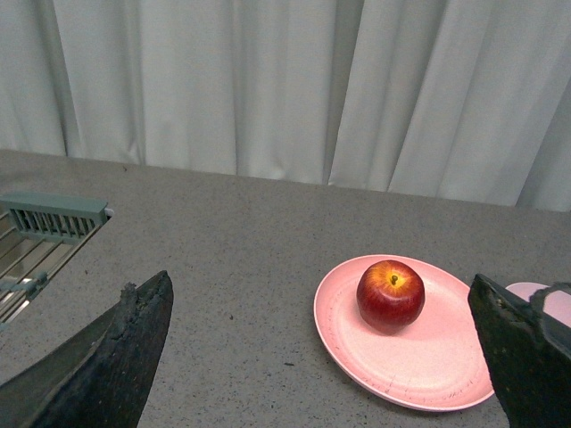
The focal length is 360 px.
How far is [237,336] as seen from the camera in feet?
1.39

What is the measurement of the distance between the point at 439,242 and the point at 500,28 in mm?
363

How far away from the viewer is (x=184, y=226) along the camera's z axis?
60.7 cm

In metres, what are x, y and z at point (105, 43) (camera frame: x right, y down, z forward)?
(-0.339, -0.333, 0.667)

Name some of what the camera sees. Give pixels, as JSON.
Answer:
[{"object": "greenish wire rack", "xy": [53, 219]}]

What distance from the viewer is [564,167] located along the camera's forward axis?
695 mm

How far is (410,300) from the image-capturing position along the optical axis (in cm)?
40.0

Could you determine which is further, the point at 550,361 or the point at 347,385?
the point at 347,385

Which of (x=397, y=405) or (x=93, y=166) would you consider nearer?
(x=397, y=405)

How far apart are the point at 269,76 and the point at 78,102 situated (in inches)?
16.00

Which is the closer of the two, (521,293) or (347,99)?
(521,293)

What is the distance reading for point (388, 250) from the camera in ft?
1.92

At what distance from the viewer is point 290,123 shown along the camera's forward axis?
0.70m

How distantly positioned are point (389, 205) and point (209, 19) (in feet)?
1.56

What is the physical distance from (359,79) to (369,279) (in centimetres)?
38.1

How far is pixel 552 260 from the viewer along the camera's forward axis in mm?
591

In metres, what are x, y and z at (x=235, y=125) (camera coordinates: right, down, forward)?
(-0.101, -0.191, 0.722)

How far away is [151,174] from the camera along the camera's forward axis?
29.76 inches
